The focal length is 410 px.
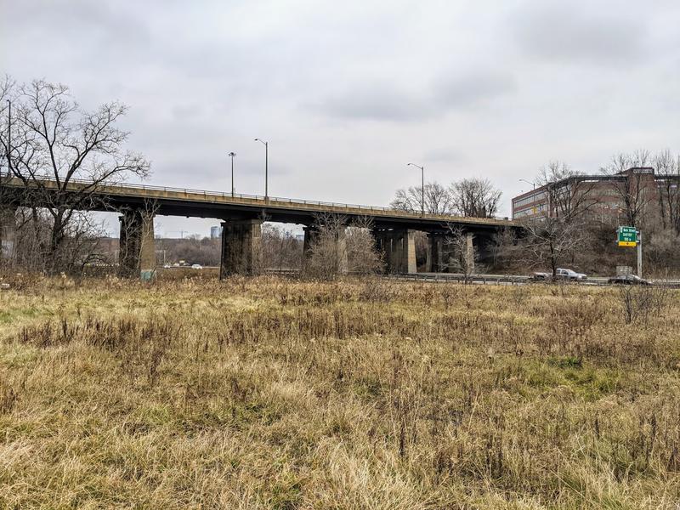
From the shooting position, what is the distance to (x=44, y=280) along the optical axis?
18.5 meters

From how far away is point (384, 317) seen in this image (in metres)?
12.3

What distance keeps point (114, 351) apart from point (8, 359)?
1.49 meters

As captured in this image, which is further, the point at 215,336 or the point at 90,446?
the point at 215,336

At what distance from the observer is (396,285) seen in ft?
82.3

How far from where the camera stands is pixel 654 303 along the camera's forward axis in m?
13.9

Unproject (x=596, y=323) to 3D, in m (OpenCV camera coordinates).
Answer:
(7.48, 2.00, 11.95)

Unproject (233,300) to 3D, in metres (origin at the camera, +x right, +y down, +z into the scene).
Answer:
(-4.19, 1.79, 16.09)

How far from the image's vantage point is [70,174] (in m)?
30.6

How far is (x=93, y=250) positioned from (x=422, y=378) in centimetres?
2868

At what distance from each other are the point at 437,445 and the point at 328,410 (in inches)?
51.3

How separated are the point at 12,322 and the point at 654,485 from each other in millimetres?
12266

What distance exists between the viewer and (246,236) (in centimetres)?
4500

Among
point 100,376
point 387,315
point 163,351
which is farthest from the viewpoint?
point 387,315

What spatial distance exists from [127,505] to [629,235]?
177 feet

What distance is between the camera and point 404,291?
20.8 m

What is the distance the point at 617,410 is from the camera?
5105 mm

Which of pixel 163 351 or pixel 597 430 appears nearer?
pixel 597 430

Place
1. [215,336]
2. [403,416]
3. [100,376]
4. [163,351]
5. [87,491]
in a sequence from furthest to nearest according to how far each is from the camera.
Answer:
1. [215,336]
2. [163,351]
3. [100,376]
4. [403,416]
5. [87,491]

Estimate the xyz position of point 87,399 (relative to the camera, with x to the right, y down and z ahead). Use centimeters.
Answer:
(-303, 173, 492)

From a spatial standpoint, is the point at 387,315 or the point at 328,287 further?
the point at 328,287

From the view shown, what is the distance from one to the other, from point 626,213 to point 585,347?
2692 inches

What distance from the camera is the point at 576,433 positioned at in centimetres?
435
